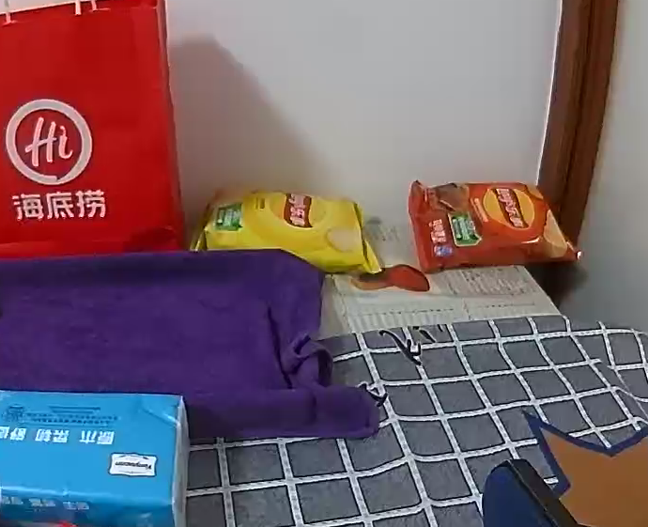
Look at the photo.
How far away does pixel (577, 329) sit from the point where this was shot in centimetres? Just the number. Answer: 53.6
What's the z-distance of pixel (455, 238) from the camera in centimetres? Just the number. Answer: 62.0
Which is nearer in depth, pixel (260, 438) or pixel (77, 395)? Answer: pixel (77, 395)
